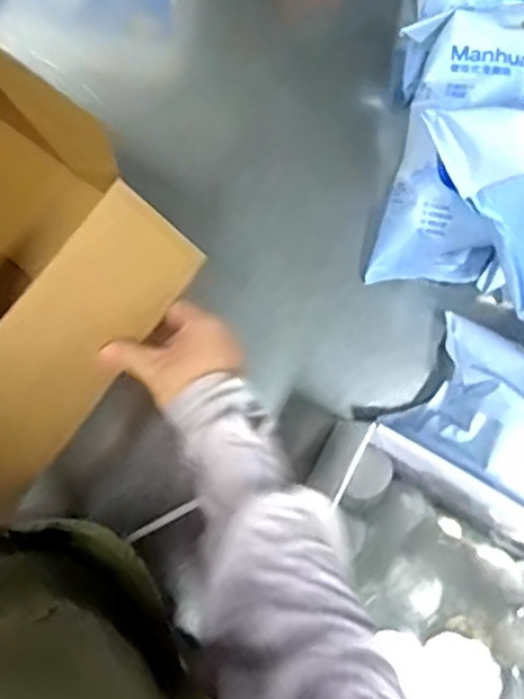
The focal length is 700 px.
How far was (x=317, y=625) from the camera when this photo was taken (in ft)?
1.31

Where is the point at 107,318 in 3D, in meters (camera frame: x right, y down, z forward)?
(-0.117, -0.025, 0.523)

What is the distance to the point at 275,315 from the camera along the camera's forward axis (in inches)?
25.62

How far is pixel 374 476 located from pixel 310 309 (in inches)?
6.53

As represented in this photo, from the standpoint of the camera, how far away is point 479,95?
22.18 inches

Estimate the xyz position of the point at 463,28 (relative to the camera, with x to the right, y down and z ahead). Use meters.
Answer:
(0.169, -0.267, 0.557)

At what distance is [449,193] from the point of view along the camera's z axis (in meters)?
0.58

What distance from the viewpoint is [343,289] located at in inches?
26.02

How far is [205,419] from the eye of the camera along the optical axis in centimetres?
47.3

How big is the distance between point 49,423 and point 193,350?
0.397 feet

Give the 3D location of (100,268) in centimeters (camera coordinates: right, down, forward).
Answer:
(-12.1, -6.1, 51.3)

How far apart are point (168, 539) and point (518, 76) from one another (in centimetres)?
49.3

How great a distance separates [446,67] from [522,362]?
24.9cm

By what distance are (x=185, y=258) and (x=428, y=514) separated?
10.31 inches

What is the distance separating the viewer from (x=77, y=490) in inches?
25.80

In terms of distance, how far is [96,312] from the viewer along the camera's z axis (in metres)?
0.52

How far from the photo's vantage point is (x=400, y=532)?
22.61 inches
